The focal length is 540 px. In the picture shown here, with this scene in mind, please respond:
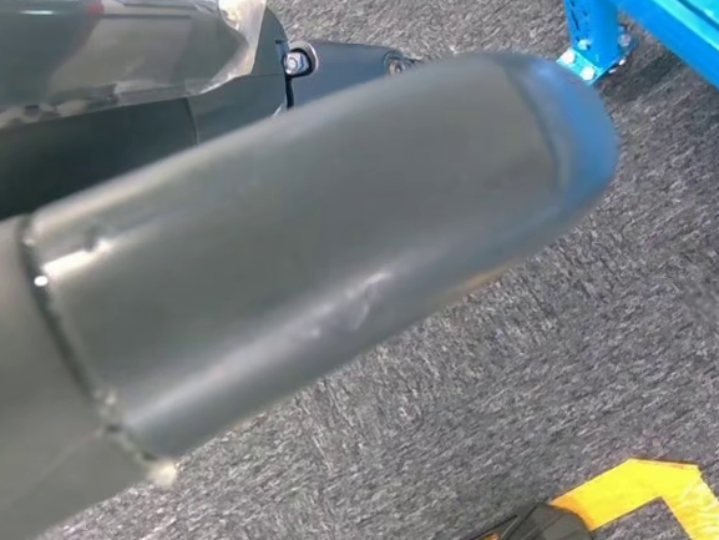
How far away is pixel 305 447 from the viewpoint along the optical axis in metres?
0.731

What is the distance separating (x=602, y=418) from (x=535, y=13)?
56.7cm

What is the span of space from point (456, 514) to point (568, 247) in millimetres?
352

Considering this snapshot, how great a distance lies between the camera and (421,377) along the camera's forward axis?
2.278ft

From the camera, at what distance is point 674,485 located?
55.7cm

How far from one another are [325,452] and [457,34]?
25.13 inches

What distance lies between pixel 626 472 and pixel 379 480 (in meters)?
0.291

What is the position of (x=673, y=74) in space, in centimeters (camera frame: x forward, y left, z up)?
(66.9, -40.3, 25.1)

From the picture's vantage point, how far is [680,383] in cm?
57.9

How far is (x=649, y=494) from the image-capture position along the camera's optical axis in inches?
22.18

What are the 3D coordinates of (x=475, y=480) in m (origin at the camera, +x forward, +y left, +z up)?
(0.637, -0.139, -0.252)

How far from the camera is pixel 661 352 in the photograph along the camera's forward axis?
0.594 meters

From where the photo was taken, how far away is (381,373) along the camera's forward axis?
2.351 ft

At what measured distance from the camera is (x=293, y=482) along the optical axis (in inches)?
28.56

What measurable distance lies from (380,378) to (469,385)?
0.388ft

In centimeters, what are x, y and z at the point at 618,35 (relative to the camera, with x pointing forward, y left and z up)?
(61.3, -30.4, 27.4)

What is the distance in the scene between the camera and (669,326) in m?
0.597

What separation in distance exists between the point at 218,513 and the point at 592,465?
501 mm
